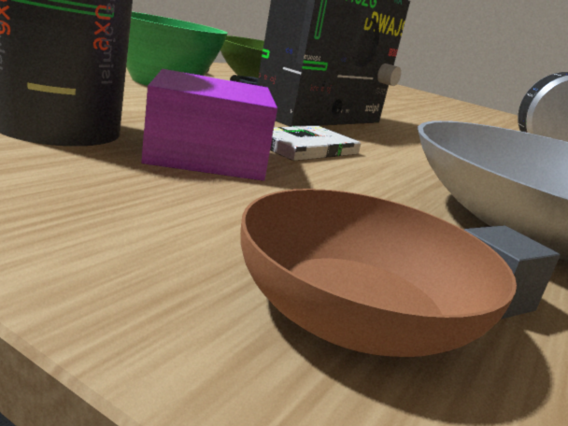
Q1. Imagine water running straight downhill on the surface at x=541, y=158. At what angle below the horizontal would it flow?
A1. ~52 degrees.

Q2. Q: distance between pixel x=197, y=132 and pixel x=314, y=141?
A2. ~106mm.

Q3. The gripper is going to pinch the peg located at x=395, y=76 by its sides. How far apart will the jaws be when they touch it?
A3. ~18mm.

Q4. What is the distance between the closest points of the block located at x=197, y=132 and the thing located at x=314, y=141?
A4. ~7mm.

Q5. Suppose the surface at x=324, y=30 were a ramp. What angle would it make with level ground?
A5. ~90 degrees.

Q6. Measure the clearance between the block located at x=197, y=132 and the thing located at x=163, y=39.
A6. ~137mm.

